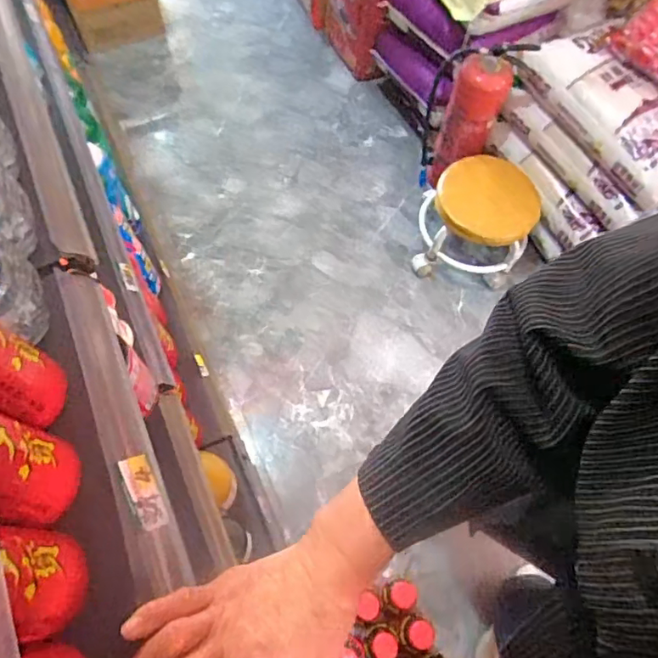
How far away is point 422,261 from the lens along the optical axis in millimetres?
1375

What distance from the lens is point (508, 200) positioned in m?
1.26

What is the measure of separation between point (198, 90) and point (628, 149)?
1325 mm

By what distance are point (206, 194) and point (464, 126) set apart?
714 millimetres

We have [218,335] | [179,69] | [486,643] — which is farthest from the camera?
[179,69]

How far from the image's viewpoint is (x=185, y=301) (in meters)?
1.34

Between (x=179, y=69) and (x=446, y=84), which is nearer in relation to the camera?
(x=446, y=84)

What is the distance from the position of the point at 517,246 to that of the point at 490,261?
0.420ft

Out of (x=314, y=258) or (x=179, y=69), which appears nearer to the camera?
(x=314, y=258)

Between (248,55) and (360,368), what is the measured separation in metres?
1.15

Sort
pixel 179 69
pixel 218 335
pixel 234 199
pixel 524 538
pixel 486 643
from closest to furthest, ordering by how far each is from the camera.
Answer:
pixel 524 538
pixel 486 643
pixel 218 335
pixel 234 199
pixel 179 69

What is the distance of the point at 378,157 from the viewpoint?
5.156 feet

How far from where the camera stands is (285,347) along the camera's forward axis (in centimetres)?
132.3

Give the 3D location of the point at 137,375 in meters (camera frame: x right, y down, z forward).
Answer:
(-0.255, 0.062, 0.713)

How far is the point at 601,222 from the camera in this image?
1233 millimetres

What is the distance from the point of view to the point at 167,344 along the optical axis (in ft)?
3.45

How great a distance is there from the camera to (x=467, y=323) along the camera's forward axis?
138.2cm

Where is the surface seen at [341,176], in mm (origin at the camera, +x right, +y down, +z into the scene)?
(37, -446, 1546)

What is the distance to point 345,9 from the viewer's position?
150.4 centimetres

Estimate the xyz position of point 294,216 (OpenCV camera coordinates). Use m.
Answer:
(-0.097, -0.315, 1.489)

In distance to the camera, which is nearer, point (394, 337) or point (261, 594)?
point (261, 594)

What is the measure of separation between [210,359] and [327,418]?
31.1 centimetres

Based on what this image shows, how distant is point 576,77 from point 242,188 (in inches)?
34.75
